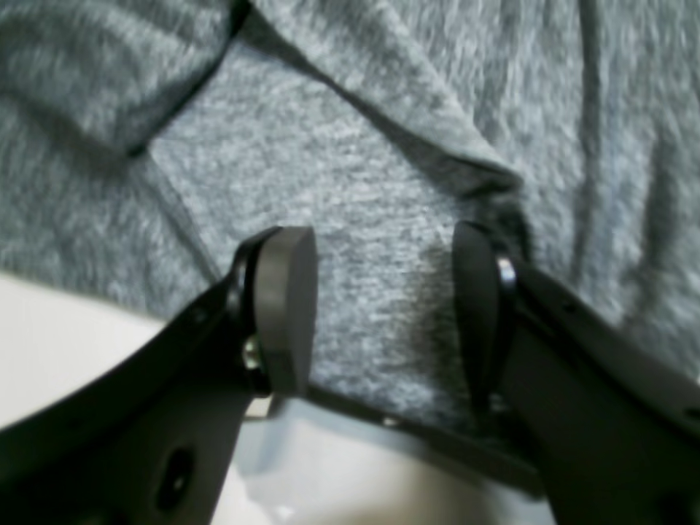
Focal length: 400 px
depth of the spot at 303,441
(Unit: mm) 130
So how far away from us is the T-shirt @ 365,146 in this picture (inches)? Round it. 5
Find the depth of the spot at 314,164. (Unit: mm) 136
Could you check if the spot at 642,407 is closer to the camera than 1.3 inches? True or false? false
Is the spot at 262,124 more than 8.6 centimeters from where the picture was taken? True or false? true
